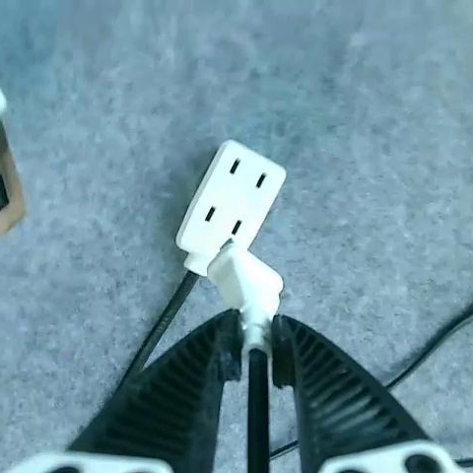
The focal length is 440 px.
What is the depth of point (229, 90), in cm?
19.6
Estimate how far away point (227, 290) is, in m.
0.14
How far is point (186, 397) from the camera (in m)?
0.09
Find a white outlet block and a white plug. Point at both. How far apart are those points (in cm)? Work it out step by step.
White outlet block: pixel (234, 197), depth ≈ 18.0 cm
White plug: pixel (249, 284), depth ≈ 13.6 cm
Gap in the image plane ≈ 3.2 cm
Depth gap = 18.0 - 13.6 = 4.4 cm
Straight-line distance = √(gap in the image plane² + depth gap²) = √(3.2² + 4.4²) = 5.4 cm
